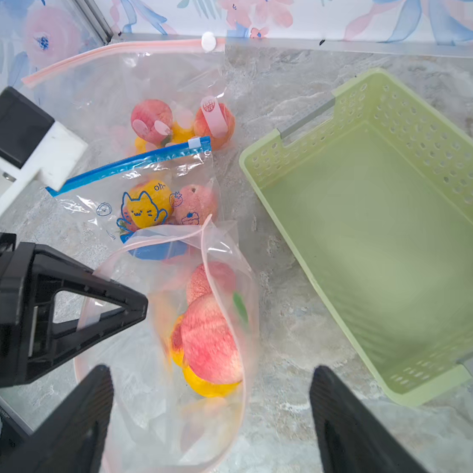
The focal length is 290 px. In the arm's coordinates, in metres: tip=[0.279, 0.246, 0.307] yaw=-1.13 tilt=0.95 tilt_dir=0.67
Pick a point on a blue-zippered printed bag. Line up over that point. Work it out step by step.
Blue-zippered printed bag: at (132, 165)
Where the gripper would land: (287, 372)
Error right in the image ≈ -0.154 m
Error up in the image ≈ 0.212 m
Image right, in the arm's axes = (cos(yaw), sin(yaw)) = (cos(-1.13), sin(-1.13)) = (0.427, -0.904)
Image up, in the arm's axes = (-sin(yaw), cos(yaw)) = (0.904, 0.427)
Move = error right × image right + error up × image up = -0.154 × (0.427, -0.904) + 0.212 × (0.904, 0.427) = (0.126, 0.230) m
New position = tip + move = (0.279, 0.246) + (0.126, 0.230) = (0.405, 0.476) m
Length of the move = √(0.126² + 0.230²) = 0.262 m
Lined up to begin with (within 0.02 m)? 0.262 ≥ 0.02, so no
